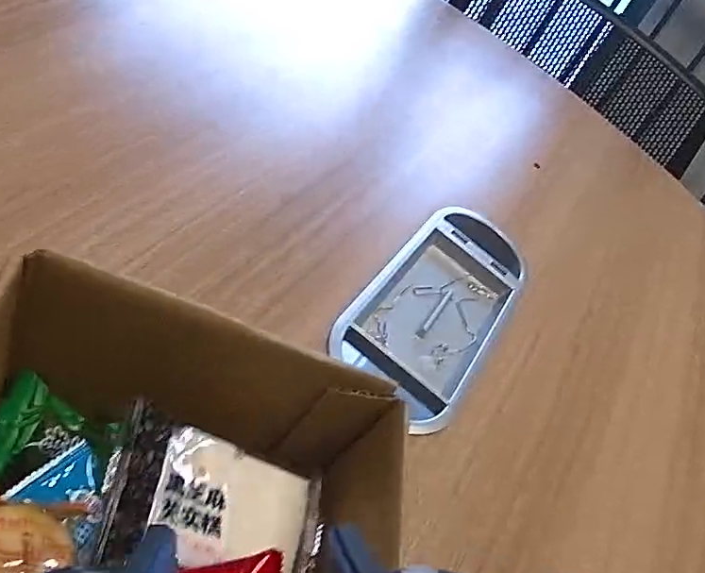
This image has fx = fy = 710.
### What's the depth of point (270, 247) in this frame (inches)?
About 17.5 inches from the camera.

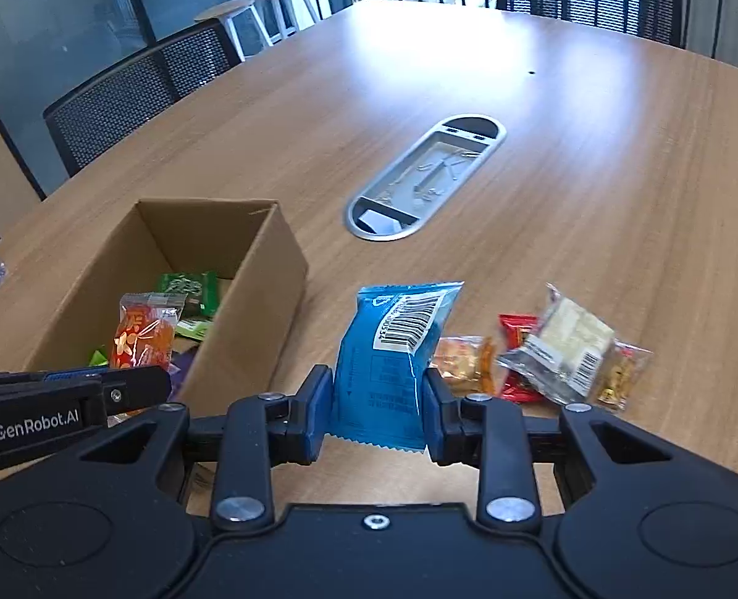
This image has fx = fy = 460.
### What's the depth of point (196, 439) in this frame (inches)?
About 3.5 inches from the camera.

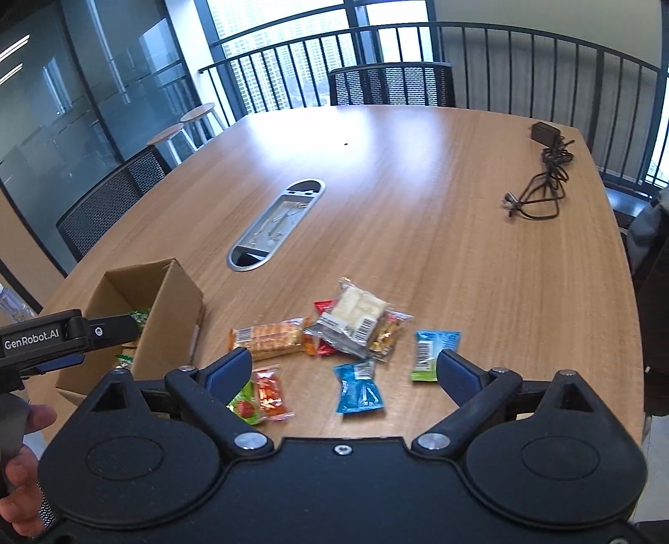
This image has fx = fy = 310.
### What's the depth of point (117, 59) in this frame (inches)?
About 52.8 inches from the camera.

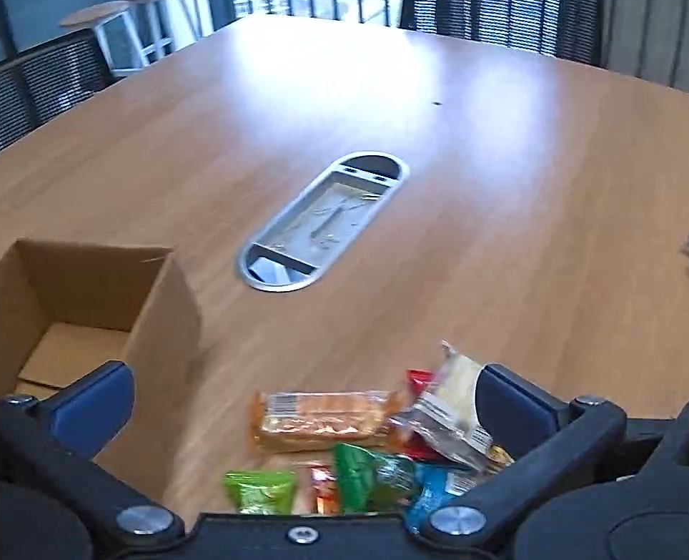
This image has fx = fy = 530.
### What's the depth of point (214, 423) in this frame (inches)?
About 14.9 inches from the camera.

